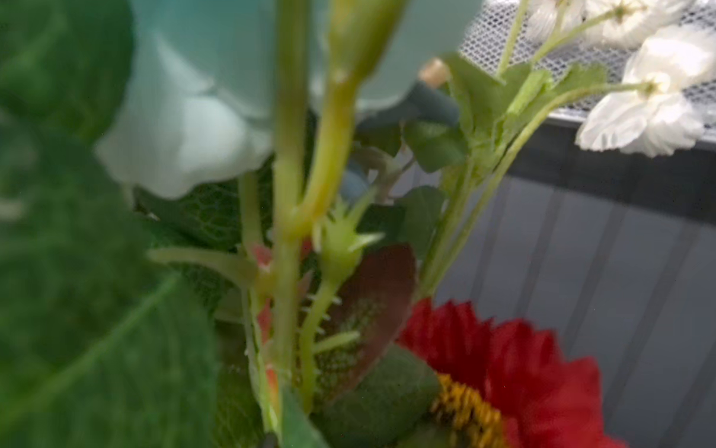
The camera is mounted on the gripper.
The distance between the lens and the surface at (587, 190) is 19.1 in.
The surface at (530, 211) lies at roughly 20.5 in from the camera.
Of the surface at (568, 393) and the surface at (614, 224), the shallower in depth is the surface at (568, 393).
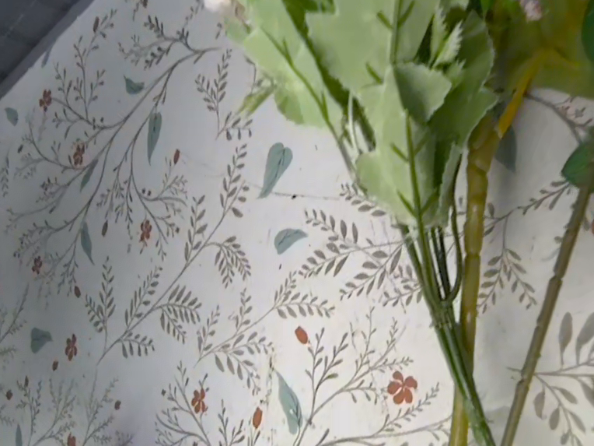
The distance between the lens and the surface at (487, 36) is 6.2 in.
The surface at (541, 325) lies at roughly 6.2 in from the camera.
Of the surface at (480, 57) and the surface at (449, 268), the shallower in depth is the surface at (480, 57).
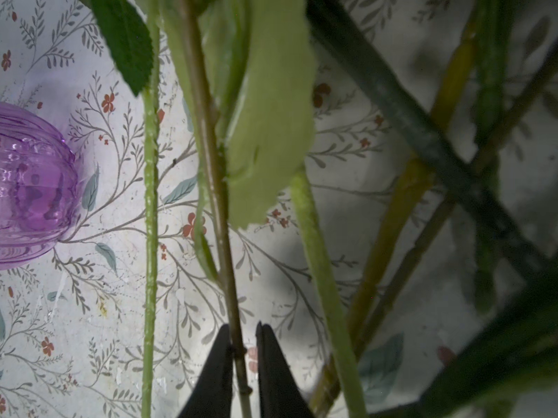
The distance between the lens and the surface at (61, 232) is 6.0 in.
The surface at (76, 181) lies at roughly 6.0 in from the camera.
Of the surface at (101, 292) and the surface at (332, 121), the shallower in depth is the surface at (332, 121).
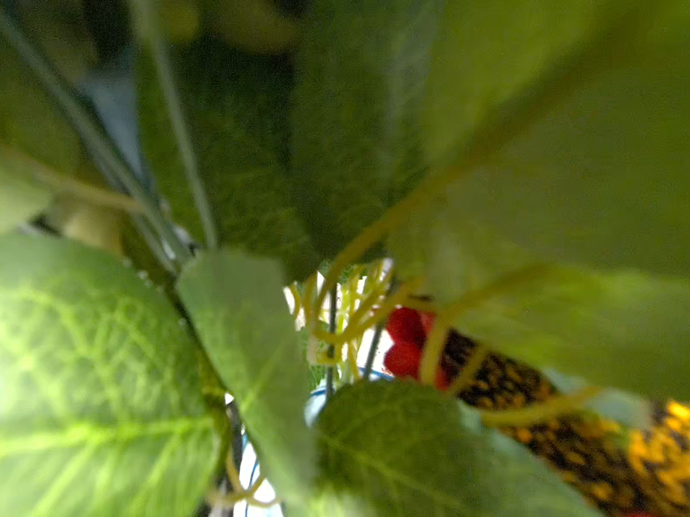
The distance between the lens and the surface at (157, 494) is 1.7 in.
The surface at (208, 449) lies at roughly 2.0 in from the camera.
